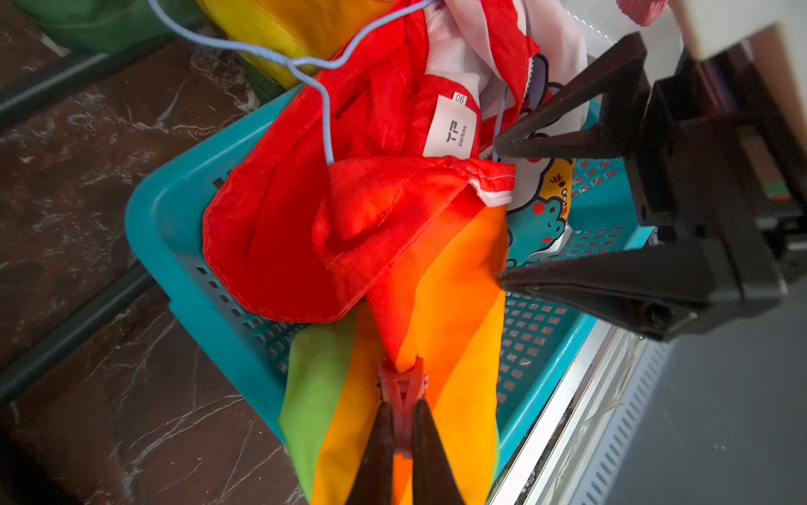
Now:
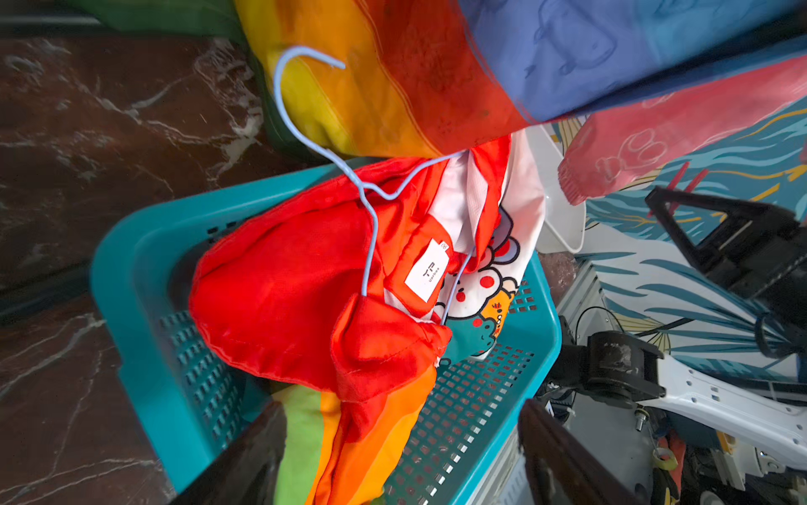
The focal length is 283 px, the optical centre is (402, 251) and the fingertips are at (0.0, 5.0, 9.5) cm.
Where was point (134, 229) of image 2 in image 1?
[148, 193]
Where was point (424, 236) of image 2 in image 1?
[429, 98]
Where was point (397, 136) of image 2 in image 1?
[339, 11]
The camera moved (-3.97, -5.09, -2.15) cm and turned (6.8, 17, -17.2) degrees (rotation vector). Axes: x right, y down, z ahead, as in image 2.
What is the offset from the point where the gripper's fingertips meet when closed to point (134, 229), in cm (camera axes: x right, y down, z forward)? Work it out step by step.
In image 1: (148, 193)
Lens distortion: small
Corrected for the turn = (148, 193) rotated by (-6.8, -17, 17.2) degrees = (-6, 98)
Disparity in x = -6 - 134 = -140 px
Pixels from centre = -6 - 402 = -408 px
Depth = (focal length * move right - pixels from centre * move ahead) / disparity = (283 * (-3.97) - (-408) * (-2.15)) / (-140) = (-1123.51 - 877.2) / (-140) = -2000.71 / (-140) = 14.3 cm
Right of the camera = (x - centre x) * depth / focal length = (134 - 402) * 14.3 / 283 = -13.5 cm
Down from the camera = (y - centre y) * depth / focal length = (229 - 251) * 14.3 / 283 = -1.1 cm
From the fingertips = (right, down, depth) - fingertips = (-13.5, -1.1, 14.3) - (0.0, 5.0, 9.5) = (-13.5, -6.1, 4.8) cm
Is that point where the fingertips would close? no
